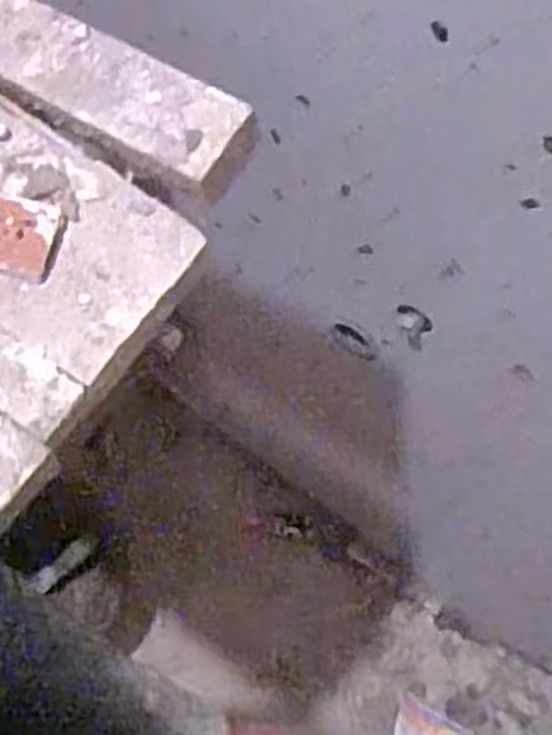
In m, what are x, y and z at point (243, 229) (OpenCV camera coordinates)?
(-0.034, -0.140, 0.976)

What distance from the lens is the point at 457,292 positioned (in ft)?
2.909

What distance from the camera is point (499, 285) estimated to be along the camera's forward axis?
84.0cm

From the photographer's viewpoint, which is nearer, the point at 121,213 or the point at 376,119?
the point at 121,213

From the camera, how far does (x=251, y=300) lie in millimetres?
1090

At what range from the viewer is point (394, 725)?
145.0 centimetres

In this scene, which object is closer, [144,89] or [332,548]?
[144,89]

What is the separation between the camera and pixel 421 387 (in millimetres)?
1082

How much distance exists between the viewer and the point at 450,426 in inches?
44.07

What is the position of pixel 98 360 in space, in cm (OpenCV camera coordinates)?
(-10.2, -0.4, 54.8)

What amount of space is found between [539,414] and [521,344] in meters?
0.111

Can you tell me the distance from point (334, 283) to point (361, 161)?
0.592 ft

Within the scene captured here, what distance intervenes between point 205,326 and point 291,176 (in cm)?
32.3

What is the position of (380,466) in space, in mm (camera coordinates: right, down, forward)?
(133, 127, 1284)

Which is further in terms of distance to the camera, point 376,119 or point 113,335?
point 376,119

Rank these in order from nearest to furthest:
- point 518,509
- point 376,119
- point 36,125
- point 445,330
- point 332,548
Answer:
point 36,125 → point 376,119 → point 445,330 → point 518,509 → point 332,548

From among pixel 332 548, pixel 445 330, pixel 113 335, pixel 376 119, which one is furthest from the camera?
pixel 332 548

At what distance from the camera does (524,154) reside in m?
0.702

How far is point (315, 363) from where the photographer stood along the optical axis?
1.160 m

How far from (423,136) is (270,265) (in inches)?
10.76

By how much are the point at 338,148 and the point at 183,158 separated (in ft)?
0.957

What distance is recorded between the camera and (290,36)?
2.498 feet

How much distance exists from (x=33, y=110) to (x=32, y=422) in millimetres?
214
